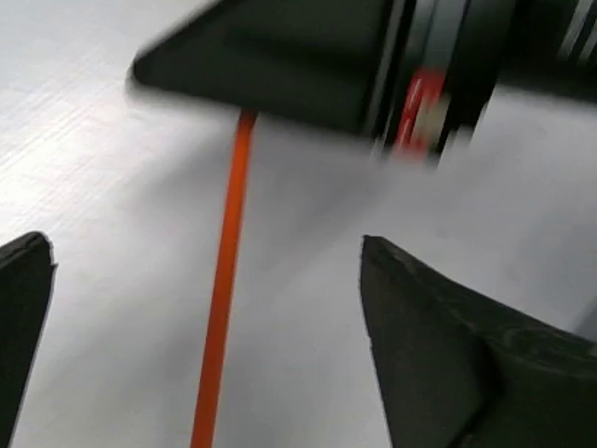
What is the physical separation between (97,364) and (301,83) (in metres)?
0.205

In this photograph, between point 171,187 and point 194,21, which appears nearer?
point 194,21

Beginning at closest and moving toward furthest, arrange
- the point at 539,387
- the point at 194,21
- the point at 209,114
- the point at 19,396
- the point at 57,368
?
1. the point at 539,387
2. the point at 19,396
3. the point at 194,21
4. the point at 57,368
5. the point at 209,114

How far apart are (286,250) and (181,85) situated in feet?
0.575

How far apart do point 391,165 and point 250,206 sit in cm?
9.2

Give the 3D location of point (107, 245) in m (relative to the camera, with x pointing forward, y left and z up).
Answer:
(0.299, 0.103, -0.012)

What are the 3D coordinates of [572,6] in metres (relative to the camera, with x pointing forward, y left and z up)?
(0.141, -0.065, 0.052)

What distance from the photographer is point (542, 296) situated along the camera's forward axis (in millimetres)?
386

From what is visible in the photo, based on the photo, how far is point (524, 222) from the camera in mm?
385

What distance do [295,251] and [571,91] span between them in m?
0.197

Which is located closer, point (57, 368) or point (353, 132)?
point (353, 132)

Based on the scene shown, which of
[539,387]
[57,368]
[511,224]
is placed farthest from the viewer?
[511,224]

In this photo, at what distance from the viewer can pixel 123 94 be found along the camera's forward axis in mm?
305

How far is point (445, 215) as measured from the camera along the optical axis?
0.367m

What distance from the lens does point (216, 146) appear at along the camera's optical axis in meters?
0.321

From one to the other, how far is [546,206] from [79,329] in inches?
11.72

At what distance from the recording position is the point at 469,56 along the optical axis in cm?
13.9

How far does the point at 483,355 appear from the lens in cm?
8.3

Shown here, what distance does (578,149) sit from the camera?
1.315ft

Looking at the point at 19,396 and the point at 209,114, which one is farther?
the point at 209,114

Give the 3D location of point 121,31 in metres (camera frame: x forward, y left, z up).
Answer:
(0.305, 0.099, 0.108)

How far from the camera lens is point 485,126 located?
1.245 feet

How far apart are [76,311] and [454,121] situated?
22.6 centimetres
